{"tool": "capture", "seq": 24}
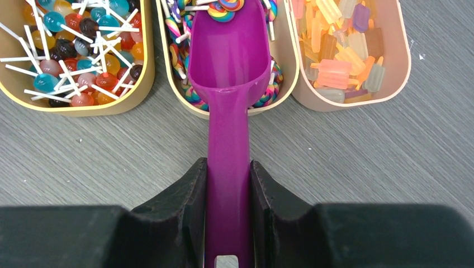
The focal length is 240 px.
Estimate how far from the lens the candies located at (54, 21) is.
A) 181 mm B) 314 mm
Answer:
A) 181 mm
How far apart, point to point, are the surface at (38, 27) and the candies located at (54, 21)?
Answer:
16 mm
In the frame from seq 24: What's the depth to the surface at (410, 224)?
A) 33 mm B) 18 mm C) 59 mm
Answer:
A) 33 mm
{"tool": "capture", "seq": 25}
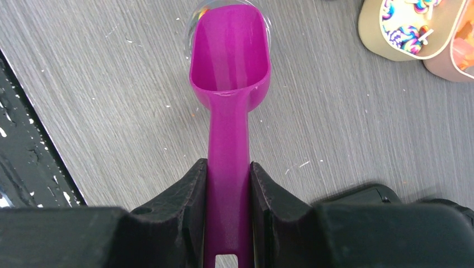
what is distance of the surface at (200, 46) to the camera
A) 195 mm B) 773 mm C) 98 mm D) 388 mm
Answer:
A) 195 mm
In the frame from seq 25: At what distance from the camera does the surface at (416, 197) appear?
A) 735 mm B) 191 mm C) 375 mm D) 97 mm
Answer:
C) 375 mm
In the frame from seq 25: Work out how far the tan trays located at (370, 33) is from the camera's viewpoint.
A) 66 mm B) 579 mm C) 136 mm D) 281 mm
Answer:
D) 281 mm
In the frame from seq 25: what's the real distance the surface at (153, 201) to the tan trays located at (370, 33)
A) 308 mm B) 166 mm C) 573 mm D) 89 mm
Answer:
A) 308 mm
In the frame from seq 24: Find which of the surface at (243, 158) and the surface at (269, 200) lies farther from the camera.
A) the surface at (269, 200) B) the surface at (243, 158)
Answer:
B) the surface at (243, 158)
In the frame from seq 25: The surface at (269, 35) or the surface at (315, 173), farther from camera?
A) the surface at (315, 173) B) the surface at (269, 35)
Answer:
A) the surface at (315, 173)
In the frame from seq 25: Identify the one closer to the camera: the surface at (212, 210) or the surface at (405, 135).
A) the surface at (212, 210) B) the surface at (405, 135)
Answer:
A) the surface at (212, 210)
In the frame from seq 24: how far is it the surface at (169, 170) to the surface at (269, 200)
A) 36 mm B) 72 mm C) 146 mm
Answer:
C) 146 mm
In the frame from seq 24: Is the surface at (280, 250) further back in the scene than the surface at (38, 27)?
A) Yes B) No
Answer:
B) No
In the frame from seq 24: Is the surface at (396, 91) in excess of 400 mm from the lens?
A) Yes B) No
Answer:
B) No
